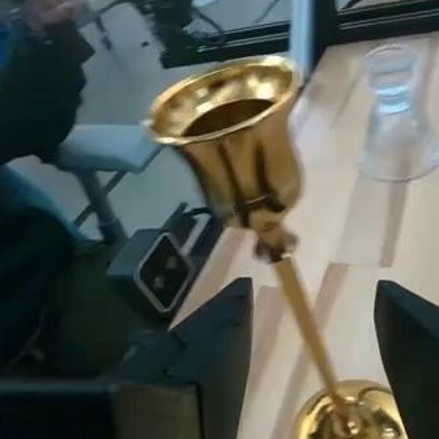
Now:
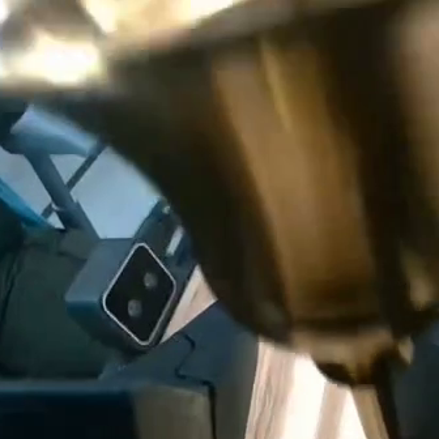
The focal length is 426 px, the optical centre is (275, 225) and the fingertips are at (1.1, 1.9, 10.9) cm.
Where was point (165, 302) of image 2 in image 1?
[182, 281]
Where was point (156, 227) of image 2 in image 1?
[178, 223]
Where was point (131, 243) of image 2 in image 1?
[158, 233]
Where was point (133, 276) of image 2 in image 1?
[159, 258]
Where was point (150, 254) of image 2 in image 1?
[172, 243]
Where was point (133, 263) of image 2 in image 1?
[160, 248]
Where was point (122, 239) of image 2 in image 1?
[151, 230]
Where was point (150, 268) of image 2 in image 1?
[172, 254]
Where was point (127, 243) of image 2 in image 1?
[155, 232]
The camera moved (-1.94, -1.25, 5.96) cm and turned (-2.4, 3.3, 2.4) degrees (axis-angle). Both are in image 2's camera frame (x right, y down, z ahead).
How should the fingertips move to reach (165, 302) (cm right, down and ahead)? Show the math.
Same point in image 1: (182, 281)
Lens distortion: small
With the camera's turn undone = (182, 281) rotated by (2.4, -3.3, -2.4) degrees = (159, 268)
Disparity in y = 268 - 302 = -34 px
Pixels from centre = 268 - 225 = 43 px
Depth = (focal length · move down - pixels from centre · move ahead) / disparity = (426 · (-1.25) - 43 · 5.96) / (-34) = (-532.5 - 256.28) / (-34) = -788.78 / (-34) = 23.2 cm
Right of the camera = (x - centre x) · depth / focal length = (165 - 275) · 23.2 / 426 = -6.0 cm
Down from the camera = (y - centre y) · depth / focal length = (302 - 225) · 23.2 / 426 = 4.2 cm
Offset = (right, down, depth) - fingertips = (-6.0, 4.2, 23.2) - (1.1, 1.9, 10.9) = (-7.1, 2.3, 12.3) cm
Between the fingers? no
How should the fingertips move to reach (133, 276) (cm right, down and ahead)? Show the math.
Same point in image 1: (159, 258)
Lens distortion: small
With the camera's turn undone = (159, 258) rotated by (2.4, -3.3, -2.4) degrees = (134, 246)
Disparity in y = 246 - 276 = -30 px
Pixels from centre = 246 - 225 = 21 px
Depth = (focal length · move down - pixels from centre · move ahead) / disparity = (426 · (-1.25) - 21 · 5.96) / (-30) = (-532.5 - 125.16) / (-30) = -657.66 / (-30) = 21.9 cm
Right of the camera = (x - centre x) · depth / focal length = (133 - 275) · 21.9 / 426 = -7.3 cm
Down from the camera = (y - centre y) · depth / focal length = (276 - 225) · 21.9 / 426 = 2.6 cm
Offset = (right, down, depth) - fingertips = (-7.3, 2.6, 21.9) - (1.1, 1.9, 10.9) = (-8.4, 0.7, 11.0) cm
Between the fingers? no
